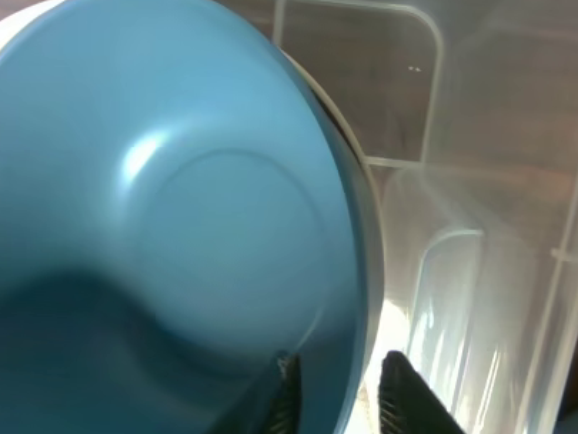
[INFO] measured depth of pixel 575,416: 8.8 inches
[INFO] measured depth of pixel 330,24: 8.2 inches
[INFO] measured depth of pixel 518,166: 8.2 inches
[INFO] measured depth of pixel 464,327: 9.0 inches
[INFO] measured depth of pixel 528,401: 9.1 inches
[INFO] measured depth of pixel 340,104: 8.4 inches
